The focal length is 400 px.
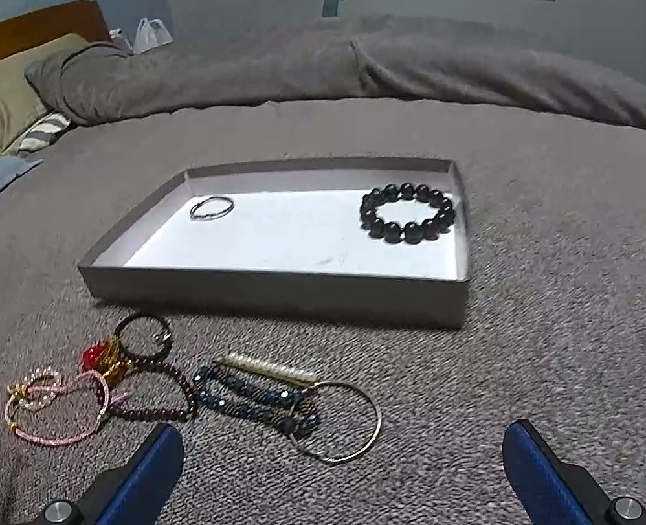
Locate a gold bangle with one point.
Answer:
[344,420]

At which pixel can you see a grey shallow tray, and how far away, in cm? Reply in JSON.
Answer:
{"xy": [279, 285], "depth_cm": 23.7}

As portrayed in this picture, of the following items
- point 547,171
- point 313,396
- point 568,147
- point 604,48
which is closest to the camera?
point 313,396

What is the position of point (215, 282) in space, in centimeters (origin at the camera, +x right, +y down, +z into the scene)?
(-6.9, 1.2, 24.8)

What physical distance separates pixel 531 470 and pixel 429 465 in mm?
86

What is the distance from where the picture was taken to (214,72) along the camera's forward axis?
2.774ft

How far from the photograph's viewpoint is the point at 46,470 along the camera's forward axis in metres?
0.168

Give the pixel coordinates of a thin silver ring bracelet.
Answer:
[210, 207]

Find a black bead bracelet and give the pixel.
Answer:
(406, 213)

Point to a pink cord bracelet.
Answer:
(59, 410)

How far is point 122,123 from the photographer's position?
0.922 metres

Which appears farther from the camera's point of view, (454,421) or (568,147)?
(568,147)

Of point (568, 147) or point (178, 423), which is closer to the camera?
point (178, 423)

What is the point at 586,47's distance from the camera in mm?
1667

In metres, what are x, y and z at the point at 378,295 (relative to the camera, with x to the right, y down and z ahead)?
(0.031, 0.019, 0.225)

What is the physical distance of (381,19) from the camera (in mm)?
1134

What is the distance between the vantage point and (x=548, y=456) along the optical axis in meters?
0.080

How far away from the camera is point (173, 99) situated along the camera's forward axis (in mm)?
882

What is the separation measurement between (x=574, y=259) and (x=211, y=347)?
0.270m

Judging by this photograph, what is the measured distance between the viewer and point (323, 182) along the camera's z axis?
0.398 metres

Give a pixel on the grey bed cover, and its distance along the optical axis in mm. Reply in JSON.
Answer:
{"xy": [603, 346], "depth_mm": 191}

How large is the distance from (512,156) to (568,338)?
31.3 centimetres

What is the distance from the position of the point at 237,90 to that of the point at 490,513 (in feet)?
2.887
